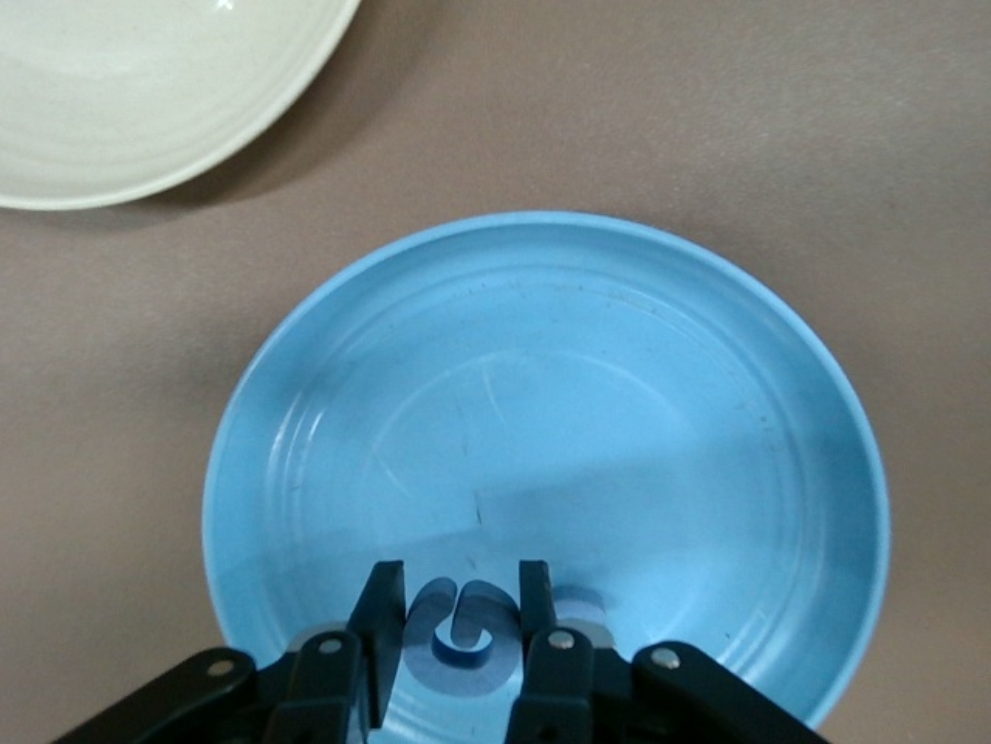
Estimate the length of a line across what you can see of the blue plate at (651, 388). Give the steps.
True span: about 18.7 cm
Edge pixels: (223, 417), (888, 492)
Span in the image = sqrt((888 - 223)^2 + (492 - 417)^2) = 669 px
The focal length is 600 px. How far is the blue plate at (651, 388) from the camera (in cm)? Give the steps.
Depth = focal length * true span / span in the image = 600 * 18.7 / 669 = 16.8 cm
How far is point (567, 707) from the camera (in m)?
0.090
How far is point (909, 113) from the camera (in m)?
0.169
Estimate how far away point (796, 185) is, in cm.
17.5
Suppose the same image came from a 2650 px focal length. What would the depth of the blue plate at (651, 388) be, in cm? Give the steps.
Depth = focal length * true span / span in the image = 2650 * 18.7 / 669 = 74.1 cm
